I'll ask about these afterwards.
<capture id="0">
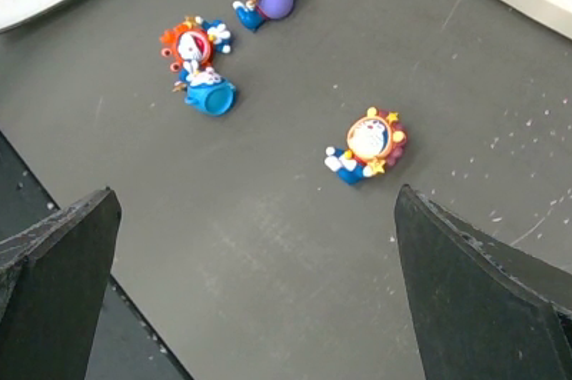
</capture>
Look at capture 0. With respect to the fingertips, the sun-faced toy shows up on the right side of the frame.
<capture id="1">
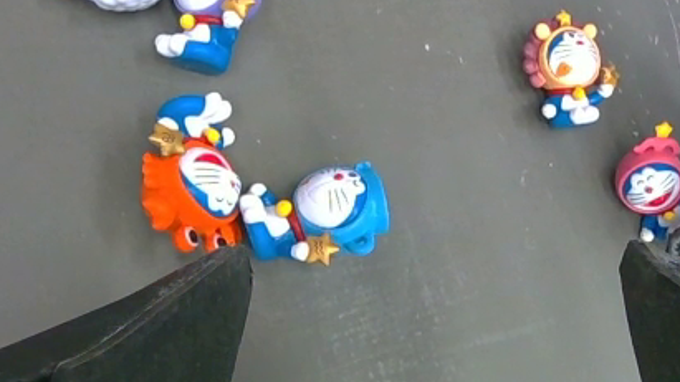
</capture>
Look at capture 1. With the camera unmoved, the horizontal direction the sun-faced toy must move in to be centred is left.
